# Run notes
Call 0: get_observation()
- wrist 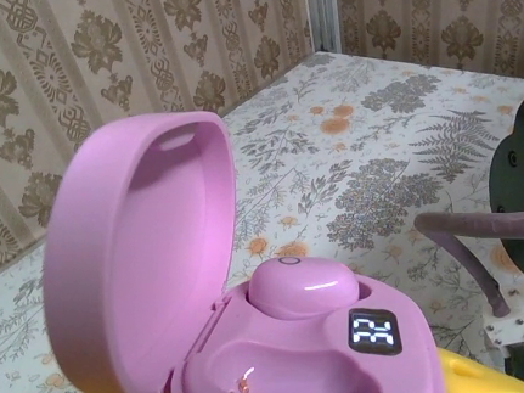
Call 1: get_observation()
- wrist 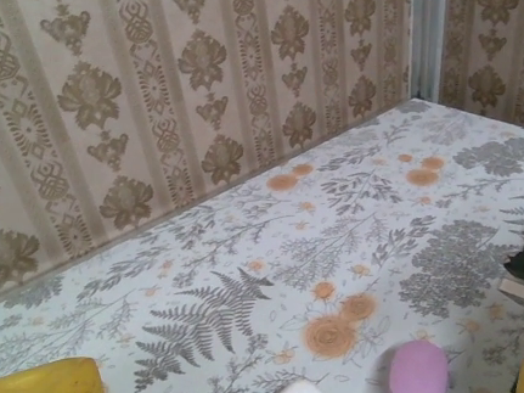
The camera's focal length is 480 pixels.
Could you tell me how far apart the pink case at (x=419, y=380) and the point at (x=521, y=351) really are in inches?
The 3D distance between the pink case at (x=419, y=380) and the point at (x=521, y=351) comes to 4.0in.
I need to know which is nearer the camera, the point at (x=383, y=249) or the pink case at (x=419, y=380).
The nearer to the camera, of the point at (x=383, y=249) and the pink case at (x=419, y=380), is the pink case at (x=419, y=380).
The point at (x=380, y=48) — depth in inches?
The photo places the point at (x=380, y=48) at a depth of 30.5in.
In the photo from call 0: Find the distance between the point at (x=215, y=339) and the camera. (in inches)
The camera is separated from the point at (x=215, y=339) by 3.0in.
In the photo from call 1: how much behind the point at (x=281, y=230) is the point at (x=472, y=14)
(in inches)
From the viewpoint, the point at (x=472, y=14) is farther than the point at (x=281, y=230) by approximately 7.8in.
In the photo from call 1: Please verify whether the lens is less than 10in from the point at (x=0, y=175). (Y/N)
N
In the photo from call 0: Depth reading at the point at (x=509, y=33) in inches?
The depth of the point at (x=509, y=33) is 26.8in.
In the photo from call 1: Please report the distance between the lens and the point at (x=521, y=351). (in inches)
Seen from the camera, the point at (x=521, y=351) lies at a depth of 14.2in.
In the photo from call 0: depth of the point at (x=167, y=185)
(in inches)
The camera sees the point at (x=167, y=185) at a depth of 3.5in.
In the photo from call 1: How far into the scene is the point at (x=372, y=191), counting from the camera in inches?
Along the camera's viewing axis, the point at (x=372, y=191) is 23.0in out.
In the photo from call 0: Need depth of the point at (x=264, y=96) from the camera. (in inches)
Seen from the camera, the point at (x=264, y=96) lies at a depth of 29.4in.
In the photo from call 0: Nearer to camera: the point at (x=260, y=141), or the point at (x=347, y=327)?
Of the point at (x=260, y=141) and the point at (x=347, y=327), the one in front from the camera's view is the point at (x=347, y=327).
